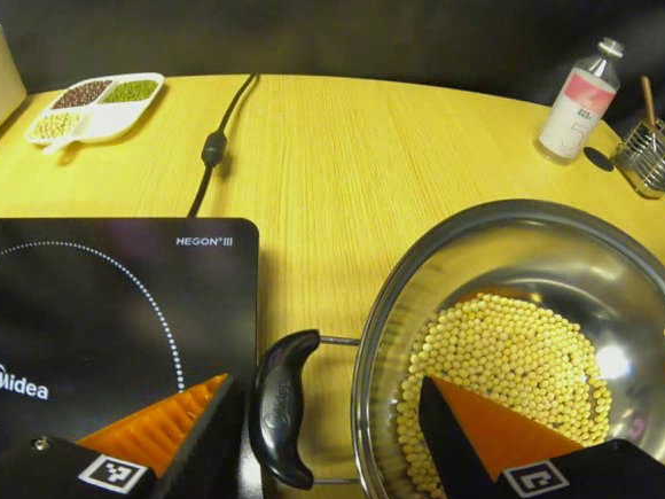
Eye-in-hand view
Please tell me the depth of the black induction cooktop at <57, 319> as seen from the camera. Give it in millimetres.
146 millimetres.
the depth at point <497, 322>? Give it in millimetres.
214 millimetres.
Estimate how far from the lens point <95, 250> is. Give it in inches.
6.9 inches.
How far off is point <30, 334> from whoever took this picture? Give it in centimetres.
13.7 centimetres.
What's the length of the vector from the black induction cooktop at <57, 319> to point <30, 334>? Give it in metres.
0.021 metres.
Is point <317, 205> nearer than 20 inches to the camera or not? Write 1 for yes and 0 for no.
1
